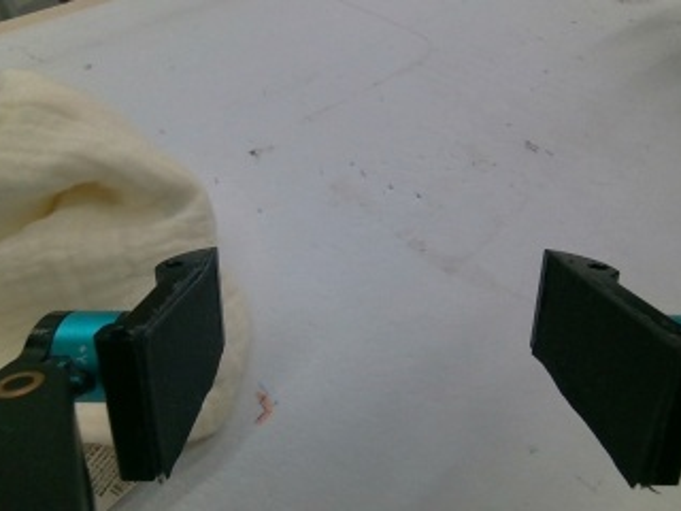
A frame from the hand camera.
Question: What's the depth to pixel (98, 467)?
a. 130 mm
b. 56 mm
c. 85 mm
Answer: a

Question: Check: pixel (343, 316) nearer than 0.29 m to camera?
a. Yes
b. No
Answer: a

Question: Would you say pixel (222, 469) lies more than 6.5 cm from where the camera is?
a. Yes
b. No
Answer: a

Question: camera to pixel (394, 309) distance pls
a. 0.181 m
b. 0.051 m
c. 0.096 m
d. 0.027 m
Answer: a

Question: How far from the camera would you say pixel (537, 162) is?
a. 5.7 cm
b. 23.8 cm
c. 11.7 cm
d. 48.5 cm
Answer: b

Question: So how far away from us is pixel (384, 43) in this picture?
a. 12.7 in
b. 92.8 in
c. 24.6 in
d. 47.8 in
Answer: a

